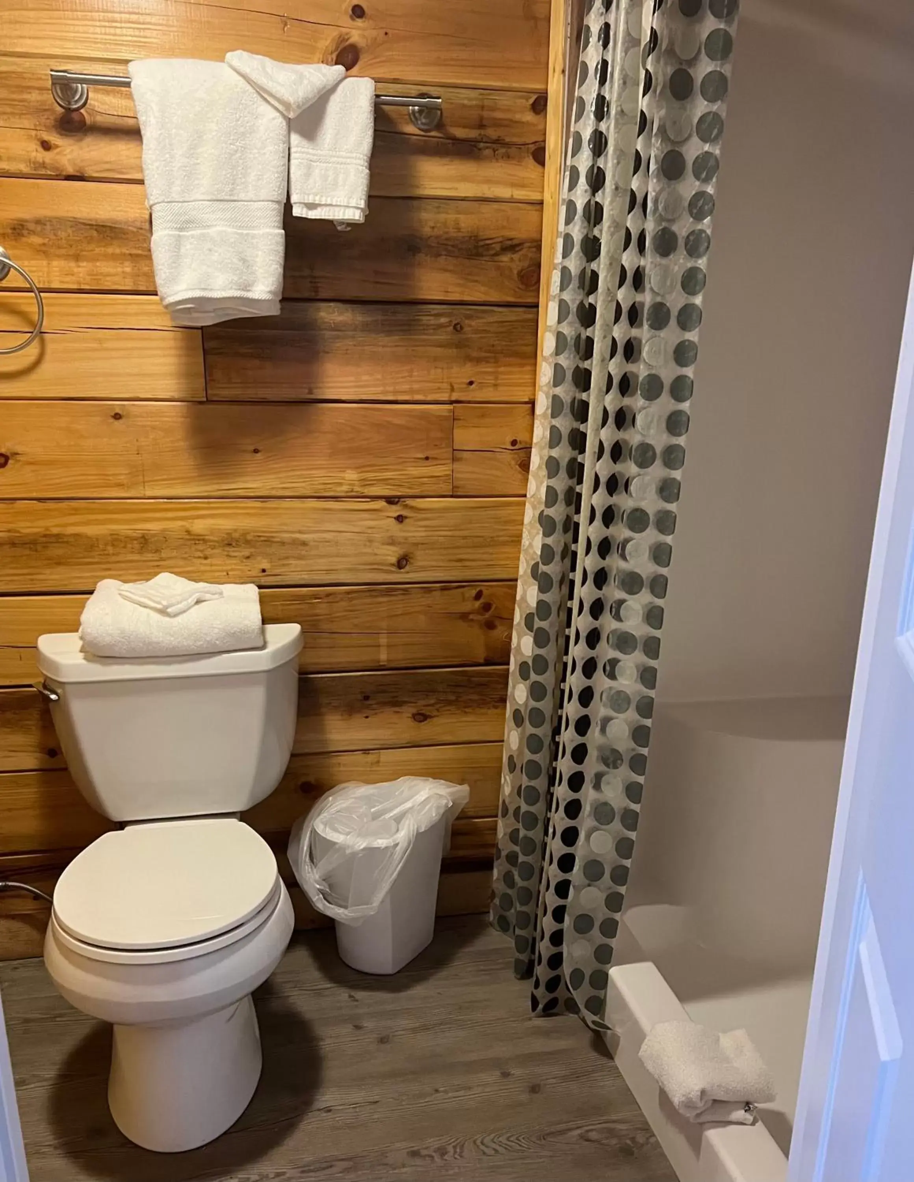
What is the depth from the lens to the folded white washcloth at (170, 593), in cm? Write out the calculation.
Edge pixels: (117, 591), (223, 594)
Real span across the line of sight ≈ 20.7 cm
Span in pixels = √((223 - 117)² + (594 - 591)²) = 106 px
Focal length ≈ 960 px
Depth = focal length · real span / span in pixels = 960 · 20.7 / 106 = 187.5 cm
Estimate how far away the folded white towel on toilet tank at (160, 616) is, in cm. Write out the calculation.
Edge pixels: (80, 618), (261, 612)
Real span across the line of sight ≈ 34.5 cm
Span in pixels = √((261 - 80)² + (618 - 612)²) = 181 px
Depth = focal length · real span / span in pixels = 960 · 34.5 / 181 = 183.0 cm
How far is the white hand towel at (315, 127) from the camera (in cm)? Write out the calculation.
Edge pixels: (301, 64), (301, 217)
Real span across the line of sight ≈ 28.4 cm
Span in pixels = 217 - 64 = 153 px
Depth = focal length · real span / span in pixels = 960 · 28.4 / 153 = 178.2 cm
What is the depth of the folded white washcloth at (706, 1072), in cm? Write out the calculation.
Edge pixels: (647, 1071), (768, 1071)
Real span across the line of sight ≈ 19.3 cm
Span in pixels = 768 - 647 = 121 px
Depth = focal length · real span / span in pixels = 960 · 19.3 / 121 = 153.1 cm
